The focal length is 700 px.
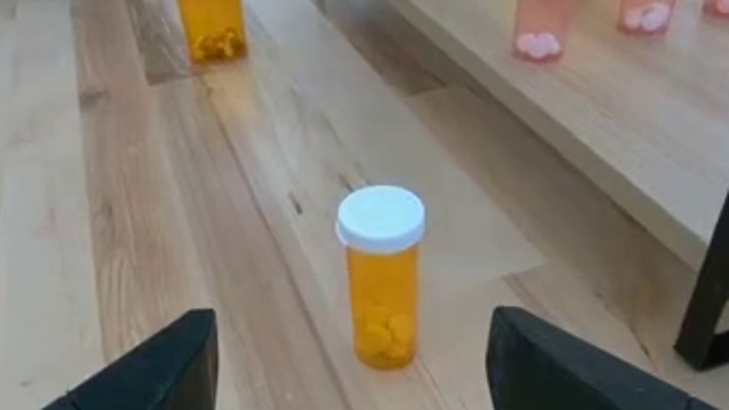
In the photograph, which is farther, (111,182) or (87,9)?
(87,9)

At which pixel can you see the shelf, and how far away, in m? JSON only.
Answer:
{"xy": [607, 108], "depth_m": 0.288}

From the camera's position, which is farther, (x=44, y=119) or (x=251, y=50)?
(x=251, y=50)

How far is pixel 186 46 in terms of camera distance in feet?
1.54

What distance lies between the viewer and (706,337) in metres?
0.23

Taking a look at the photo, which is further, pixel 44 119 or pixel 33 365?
pixel 44 119

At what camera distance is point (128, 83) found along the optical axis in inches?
17.04

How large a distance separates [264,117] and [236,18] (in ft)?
0.30

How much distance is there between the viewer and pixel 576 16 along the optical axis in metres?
0.36

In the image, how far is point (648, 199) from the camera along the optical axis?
0.801ft

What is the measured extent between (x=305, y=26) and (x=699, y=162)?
0.30 m

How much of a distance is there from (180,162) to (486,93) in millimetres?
171

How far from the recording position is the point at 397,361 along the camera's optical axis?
0.24 metres

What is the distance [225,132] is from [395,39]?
0.14m

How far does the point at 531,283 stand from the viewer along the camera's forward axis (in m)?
0.28

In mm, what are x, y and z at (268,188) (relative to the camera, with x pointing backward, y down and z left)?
(-334, -8, 47)

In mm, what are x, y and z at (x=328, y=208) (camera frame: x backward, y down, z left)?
(-321, 2, 17)

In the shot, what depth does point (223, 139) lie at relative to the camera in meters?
0.37
